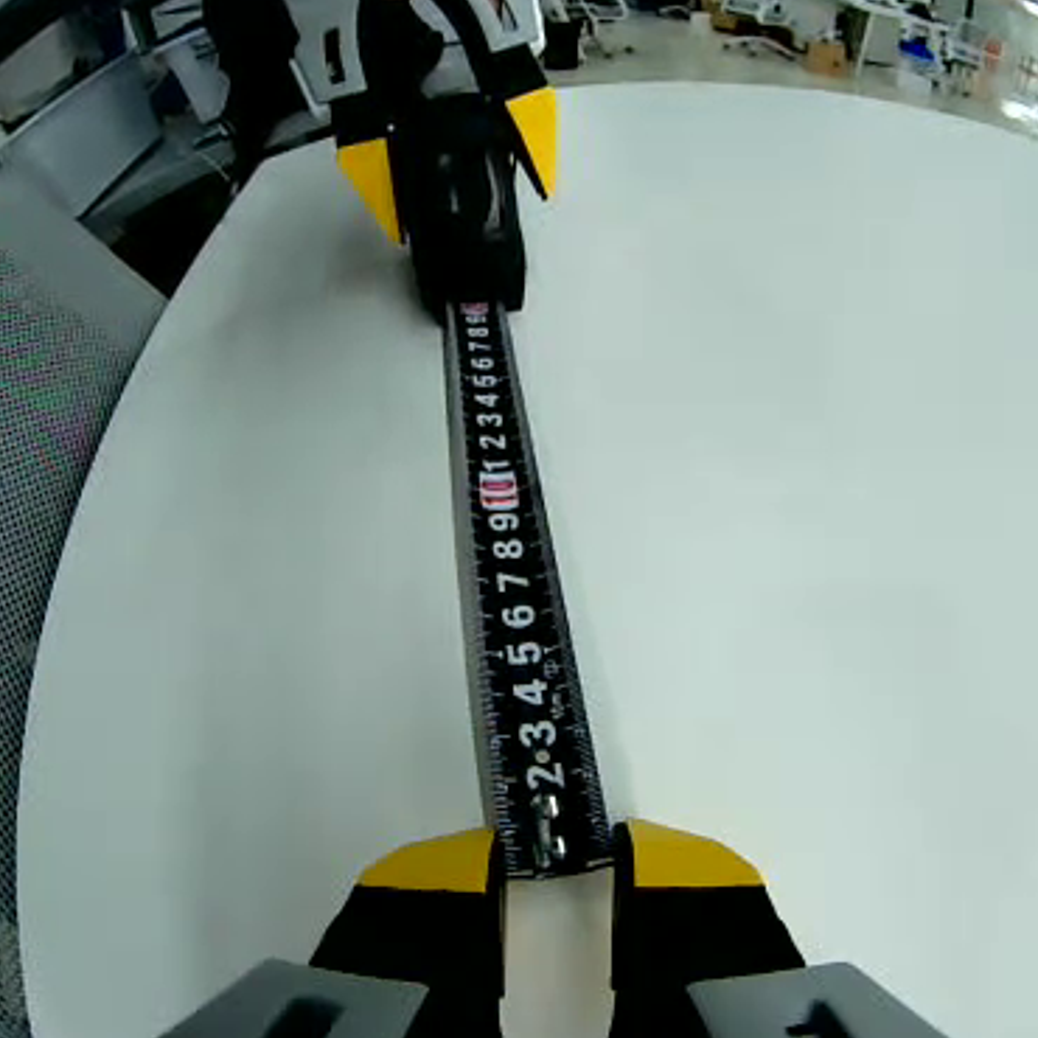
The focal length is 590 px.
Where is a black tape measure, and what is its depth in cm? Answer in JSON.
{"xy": [551, 823], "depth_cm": 11.0}
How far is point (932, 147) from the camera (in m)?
0.337
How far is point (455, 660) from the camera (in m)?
0.150
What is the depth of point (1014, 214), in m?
0.275
